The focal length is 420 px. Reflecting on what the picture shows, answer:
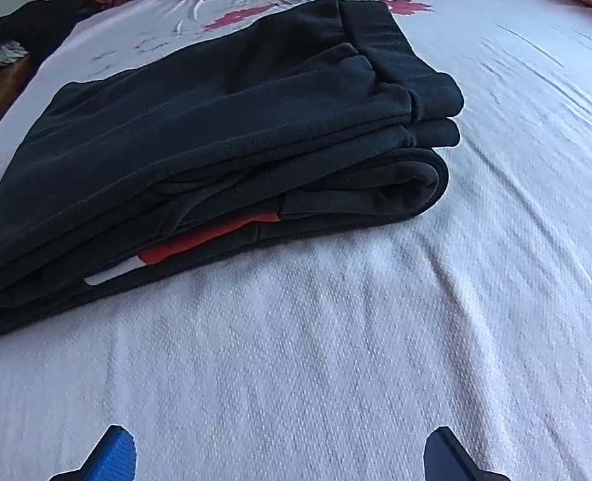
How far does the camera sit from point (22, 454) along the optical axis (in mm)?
147

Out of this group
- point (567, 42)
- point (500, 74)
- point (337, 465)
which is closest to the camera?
point (337, 465)

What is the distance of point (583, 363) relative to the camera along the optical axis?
0.142 meters

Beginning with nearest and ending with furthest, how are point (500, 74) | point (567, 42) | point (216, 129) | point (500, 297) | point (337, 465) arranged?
point (337, 465)
point (500, 297)
point (216, 129)
point (500, 74)
point (567, 42)

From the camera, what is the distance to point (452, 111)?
0.205 metres

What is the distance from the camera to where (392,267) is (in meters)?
0.189

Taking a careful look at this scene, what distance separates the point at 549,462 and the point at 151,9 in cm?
107.5

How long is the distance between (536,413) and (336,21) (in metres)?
0.263

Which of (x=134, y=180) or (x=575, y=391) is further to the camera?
(x=134, y=180)

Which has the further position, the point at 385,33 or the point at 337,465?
the point at 385,33

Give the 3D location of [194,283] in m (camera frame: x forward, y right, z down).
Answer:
(0.203, -0.050, 0.021)

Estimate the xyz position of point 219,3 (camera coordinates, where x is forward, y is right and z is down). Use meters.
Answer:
(0.713, -0.138, -0.465)

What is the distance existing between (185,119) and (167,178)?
0.054 meters

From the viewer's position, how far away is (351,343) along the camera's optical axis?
167mm

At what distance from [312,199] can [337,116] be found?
0.133 ft

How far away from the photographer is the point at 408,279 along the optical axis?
18.3 centimetres

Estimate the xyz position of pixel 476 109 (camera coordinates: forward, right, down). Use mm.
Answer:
(284, 132, -102)

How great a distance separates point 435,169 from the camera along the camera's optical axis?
0.649 ft

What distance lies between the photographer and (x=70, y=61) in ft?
2.218

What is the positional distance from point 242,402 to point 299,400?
0.91 inches

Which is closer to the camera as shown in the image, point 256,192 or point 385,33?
point 256,192

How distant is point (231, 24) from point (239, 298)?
50.7 centimetres

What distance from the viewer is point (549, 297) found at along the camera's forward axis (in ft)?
0.545
